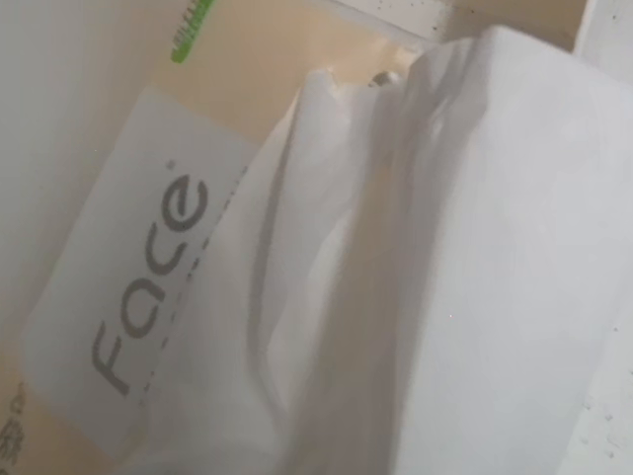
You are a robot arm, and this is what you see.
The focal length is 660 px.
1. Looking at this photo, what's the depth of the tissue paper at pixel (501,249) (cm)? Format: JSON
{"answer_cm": 8.5}
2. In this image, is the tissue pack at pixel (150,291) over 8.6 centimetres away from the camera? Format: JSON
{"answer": true}
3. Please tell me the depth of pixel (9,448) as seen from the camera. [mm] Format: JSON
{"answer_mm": 179}
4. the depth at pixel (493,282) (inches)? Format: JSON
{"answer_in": 3.3}
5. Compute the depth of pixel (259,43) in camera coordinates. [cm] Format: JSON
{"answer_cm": 15.9}
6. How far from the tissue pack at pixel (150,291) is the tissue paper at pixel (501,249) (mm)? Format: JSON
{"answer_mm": 95}
